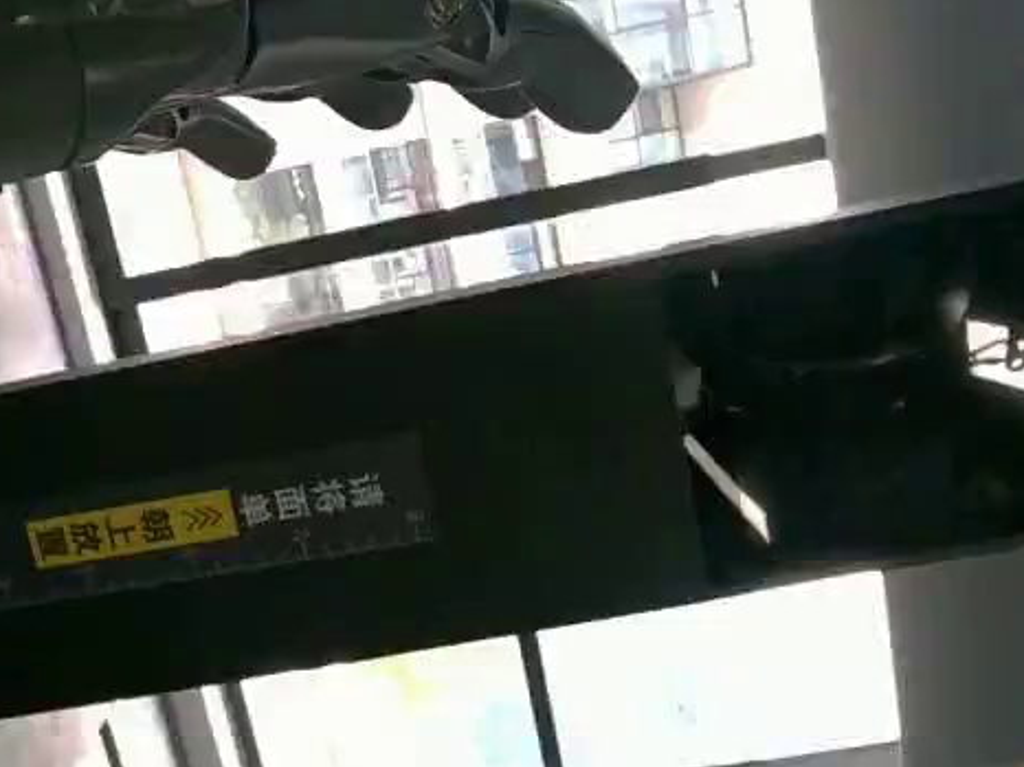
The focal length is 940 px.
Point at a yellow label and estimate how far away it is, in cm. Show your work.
Position in the image: (172, 524)
Opposite edges: (28, 546), (234, 512)
Size in pixels = sqrt((234 - 28)^2 + (546 - 512)^2) = 209 px
Real size ≈ 9.2 cm
Depth = focal length * real size / size in pixels = 940 * 9.2 / 209 = 41.4 cm
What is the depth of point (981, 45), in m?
1.836
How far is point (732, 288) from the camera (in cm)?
35.8
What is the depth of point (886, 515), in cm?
36.8
